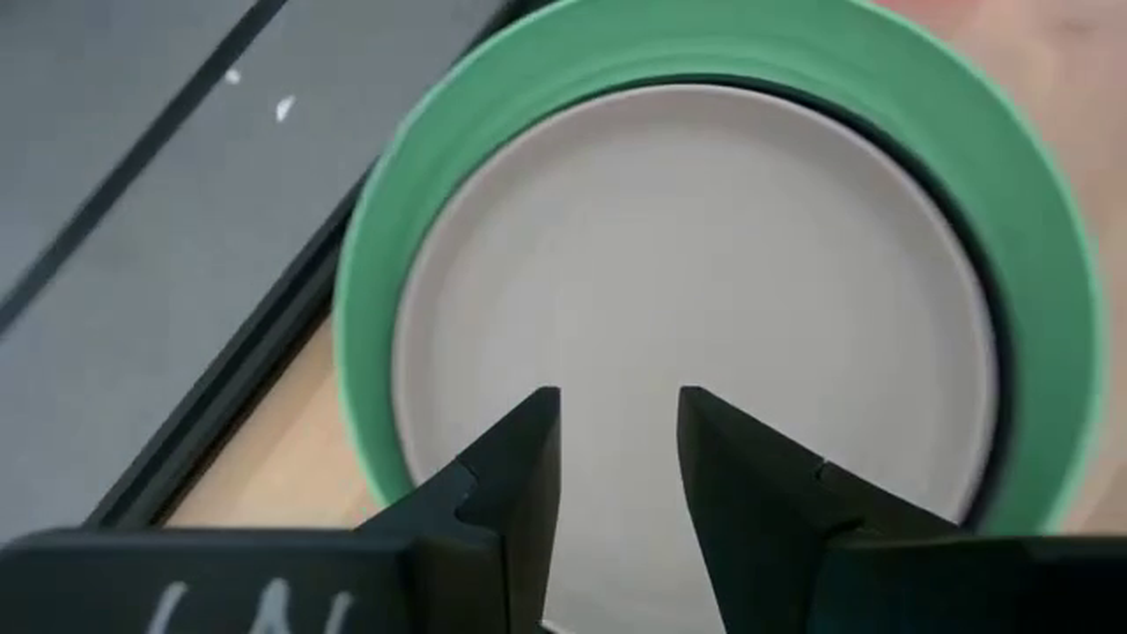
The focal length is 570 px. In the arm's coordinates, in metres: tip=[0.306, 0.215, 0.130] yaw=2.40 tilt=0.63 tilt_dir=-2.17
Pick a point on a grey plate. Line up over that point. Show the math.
Grey plate: at (707, 302)
Where the gripper would land: (626, 447)
Error right in the picture ≈ 0.029 m
Error up in the picture ≈ 0.048 m
Picture right, in the arm's axes = (cos(yaw), sin(yaw)) = (cos(2.40), sin(2.40)) = (-0.737, 0.675)
Picture up, in the arm's axes = (-sin(yaw), cos(yaw)) = (-0.675, -0.737)
Move = error right × picture right + error up × picture up = 0.029 × (-0.737, 0.675) + 0.048 × (-0.675, -0.737) = (-0.054, -0.016) m
Target = tip + move = (0.306, 0.215) + (-0.054, -0.016) = (0.252, 0.199) m
Distance to move = √((-0.054)² + (-0.016)²) = 0.056 m
Lined up before moving (within 0.02 m)? 0.056 ≥ 0.02, so no
